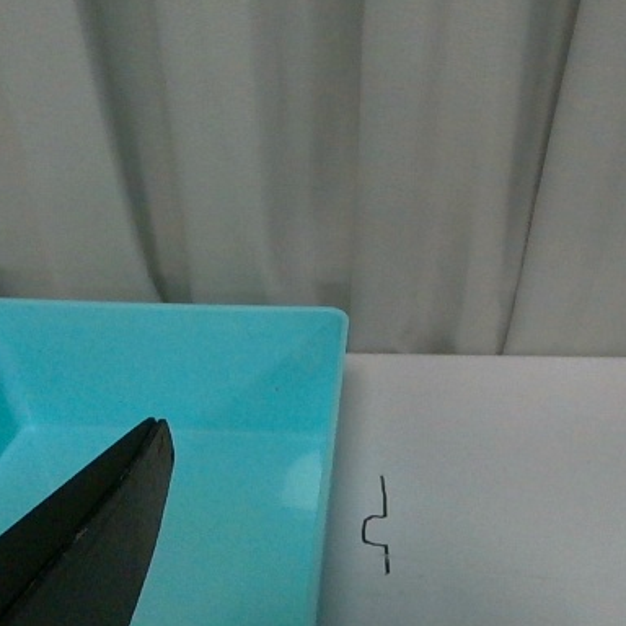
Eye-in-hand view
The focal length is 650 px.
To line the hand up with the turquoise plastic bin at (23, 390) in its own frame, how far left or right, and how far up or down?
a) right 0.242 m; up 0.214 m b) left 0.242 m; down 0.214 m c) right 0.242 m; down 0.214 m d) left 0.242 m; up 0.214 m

b

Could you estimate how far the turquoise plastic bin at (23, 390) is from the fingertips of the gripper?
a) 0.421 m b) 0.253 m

a

